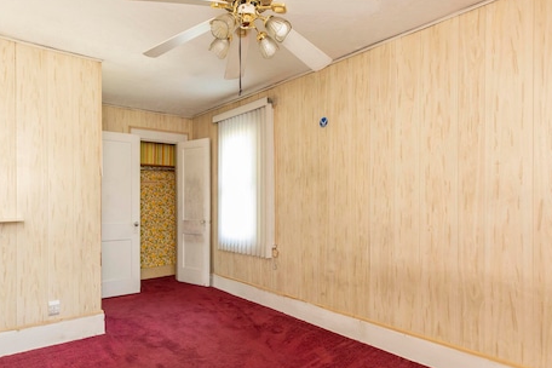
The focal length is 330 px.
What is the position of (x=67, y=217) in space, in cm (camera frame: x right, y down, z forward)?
(-197, 31, 292)

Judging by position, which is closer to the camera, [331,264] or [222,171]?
[331,264]

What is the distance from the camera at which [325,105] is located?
11.8 feet

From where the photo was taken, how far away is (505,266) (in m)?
2.42

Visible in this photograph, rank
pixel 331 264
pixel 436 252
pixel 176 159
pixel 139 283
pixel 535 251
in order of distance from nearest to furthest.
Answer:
1. pixel 535 251
2. pixel 436 252
3. pixel 331 264
4. pixel 139 283
5. pixel 176 159

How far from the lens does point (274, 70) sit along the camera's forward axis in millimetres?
3695

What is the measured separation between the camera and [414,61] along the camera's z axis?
2.94 m

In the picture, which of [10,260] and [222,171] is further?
[222,171]

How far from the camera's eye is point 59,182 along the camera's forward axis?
2.89m

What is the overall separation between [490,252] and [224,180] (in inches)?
126

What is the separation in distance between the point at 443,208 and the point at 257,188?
214 centimetres

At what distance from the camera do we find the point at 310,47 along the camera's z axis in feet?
6.63

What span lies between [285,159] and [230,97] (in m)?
1.31

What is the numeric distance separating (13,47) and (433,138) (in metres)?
3.54

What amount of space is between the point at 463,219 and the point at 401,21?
5.17 feet

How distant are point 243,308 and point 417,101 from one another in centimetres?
282

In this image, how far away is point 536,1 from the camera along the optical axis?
241 centimetres

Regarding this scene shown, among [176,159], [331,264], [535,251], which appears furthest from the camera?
[176,159]

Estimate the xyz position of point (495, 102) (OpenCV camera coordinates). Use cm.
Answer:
(147, -54, 253)

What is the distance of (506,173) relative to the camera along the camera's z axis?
2.46 metres

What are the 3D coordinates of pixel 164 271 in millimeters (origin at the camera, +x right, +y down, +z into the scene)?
(-1933, 1509, 5430)

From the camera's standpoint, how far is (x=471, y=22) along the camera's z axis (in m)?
2.66

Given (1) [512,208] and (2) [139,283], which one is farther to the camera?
(2) [139,283]
